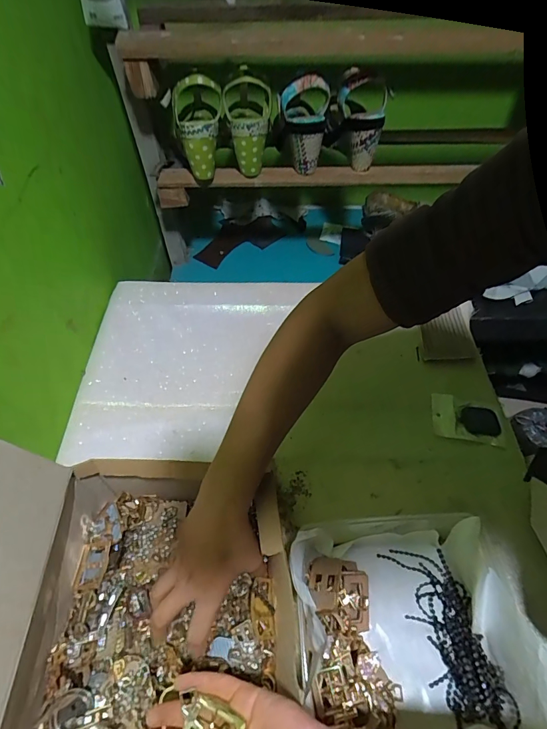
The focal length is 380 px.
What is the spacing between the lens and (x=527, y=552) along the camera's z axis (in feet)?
1.405

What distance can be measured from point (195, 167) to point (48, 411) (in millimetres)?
441

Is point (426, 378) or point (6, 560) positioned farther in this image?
point (426, 378)

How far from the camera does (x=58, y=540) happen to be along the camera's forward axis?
35.3 centimetres

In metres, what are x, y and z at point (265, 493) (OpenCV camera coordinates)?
(-0.008, 0.125, 0.367)

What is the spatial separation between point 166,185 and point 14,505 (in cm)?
56.5

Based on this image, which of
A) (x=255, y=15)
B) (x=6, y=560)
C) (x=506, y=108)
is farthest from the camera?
(x=506, y=108)

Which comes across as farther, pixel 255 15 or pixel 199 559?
pixel 255 15

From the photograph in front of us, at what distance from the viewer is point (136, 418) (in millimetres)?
522

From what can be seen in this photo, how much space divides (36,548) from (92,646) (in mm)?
121

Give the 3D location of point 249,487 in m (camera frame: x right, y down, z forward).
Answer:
(-0.021, 0.108, 0.333)

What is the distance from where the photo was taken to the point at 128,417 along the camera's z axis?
0.522 m

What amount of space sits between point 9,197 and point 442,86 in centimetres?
81.0

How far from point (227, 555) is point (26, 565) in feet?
0.538

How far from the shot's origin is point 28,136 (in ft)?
1.761

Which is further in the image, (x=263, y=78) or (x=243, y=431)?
(x=263, y=78)

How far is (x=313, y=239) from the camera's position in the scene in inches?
36.85

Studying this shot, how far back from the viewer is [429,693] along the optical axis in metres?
0.360

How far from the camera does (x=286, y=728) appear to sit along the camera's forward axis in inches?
9.88

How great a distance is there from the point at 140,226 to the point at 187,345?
414mm

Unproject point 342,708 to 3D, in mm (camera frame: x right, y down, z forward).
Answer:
(58, 292, 323)

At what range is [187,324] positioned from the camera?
0.611 m

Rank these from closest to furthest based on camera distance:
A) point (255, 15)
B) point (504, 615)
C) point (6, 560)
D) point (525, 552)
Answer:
point (6, 560)
point (504, 615)
point (525, 552)
point (255, 15)
